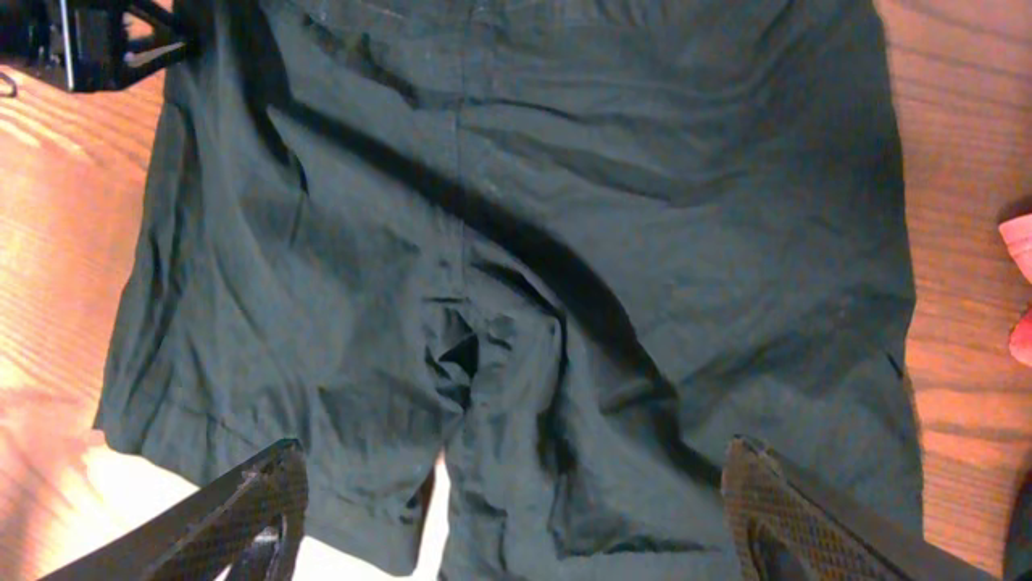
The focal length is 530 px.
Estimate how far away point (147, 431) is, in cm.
39.3
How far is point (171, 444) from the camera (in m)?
0.388
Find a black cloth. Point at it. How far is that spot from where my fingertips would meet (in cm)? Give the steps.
Where the fingertips would meet: pixel (510, 480), depth ≈ 9.5 cm
Black cloth: pixel (521, 250), depth ≈ 34.5 cm
Forward = object depth - fingertip depth = 34.5 - 9.5 = 25.0 cm
Right of the fingertips ≈ 0.7 cm
Down from the fingertips ≈ -5.9 cm
Distance = √(forward² + right² + down²) = √(25.0² + 0.7² + (-5.9)²) = 25.7 cm
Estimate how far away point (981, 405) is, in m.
0.284
